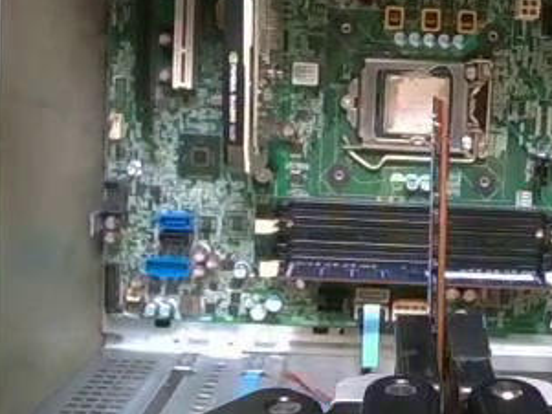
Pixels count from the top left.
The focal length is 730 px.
Prompt: What depth does the camera see the surface at (386,248) at?
Response: Approx. 37.0 cm.

Prompt: how far is it the surface at (215,365) to the surface at (332,145)
Response: Approx. 12.9 cm.

Prompt: What depth would a depth sensor at the camera report for the surface at (453,268)?
Response: Approx. 36.2 cm.

Prompt: Distance from camera to the surface at (332,145): does it exceed 28 cm?
Response: Yes.

Prompt: Which is further into the scene, the surface at (215,365) or the surface at (426,328)?
Response: The surface at (215,365).

Prompt: Any idea how far the surface at (453,268) is from the surface at (547,372)?
Response: Approx. 8.3 cm.

Prompt: Estimate how far from the lens the surface at (551,272) is.
Response: Approx. 35.4 cm.

Prompt: Taking depth into account, what's the distance between the surface at (426,328) and the surface at (386,248)?
Response: Approx. 21.2 cm.

